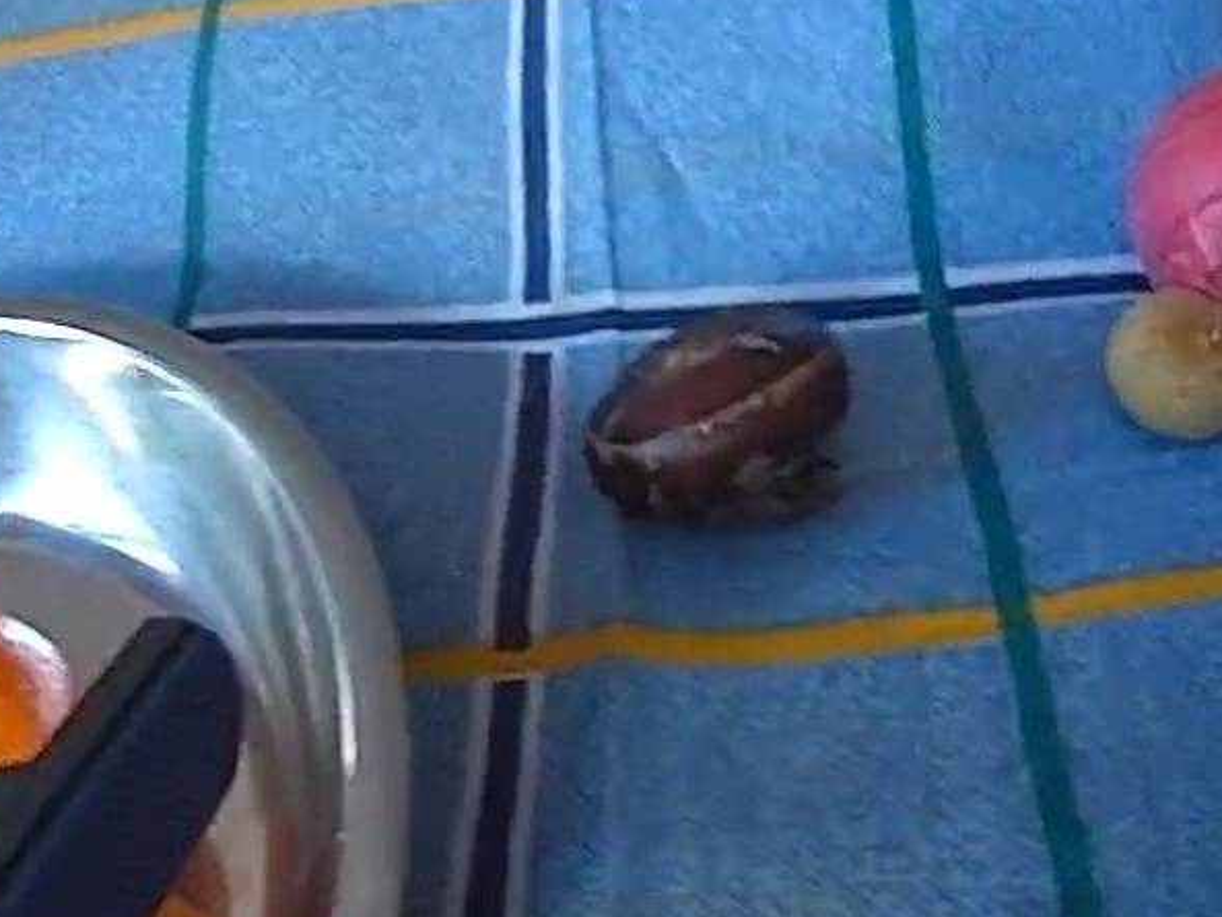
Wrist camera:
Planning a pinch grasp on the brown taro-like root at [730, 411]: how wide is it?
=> Probably around 40 millimeters.
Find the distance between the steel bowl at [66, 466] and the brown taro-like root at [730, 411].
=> About 125 millimeters, straight-line.
